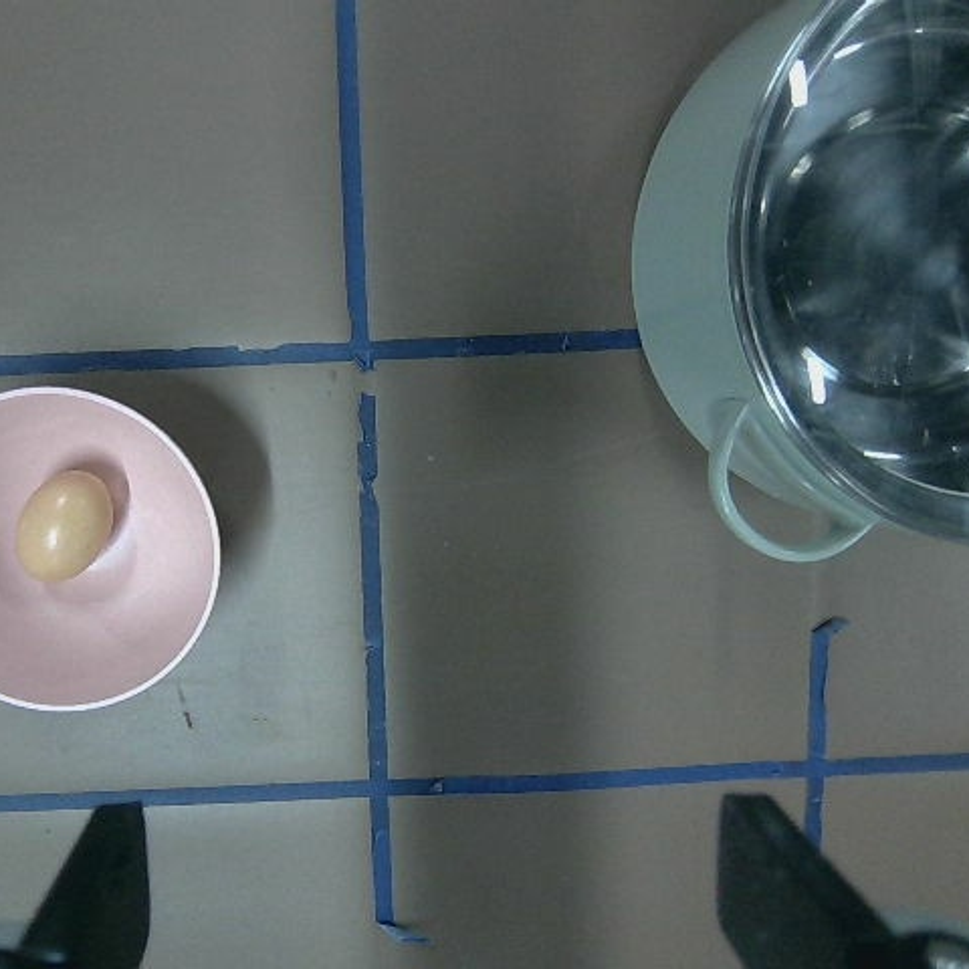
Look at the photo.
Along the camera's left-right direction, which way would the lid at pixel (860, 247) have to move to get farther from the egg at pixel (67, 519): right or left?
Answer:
right
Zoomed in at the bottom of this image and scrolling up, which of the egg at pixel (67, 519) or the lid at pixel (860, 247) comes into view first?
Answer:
the egg
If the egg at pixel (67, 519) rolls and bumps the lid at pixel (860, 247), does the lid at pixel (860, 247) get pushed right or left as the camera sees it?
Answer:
right
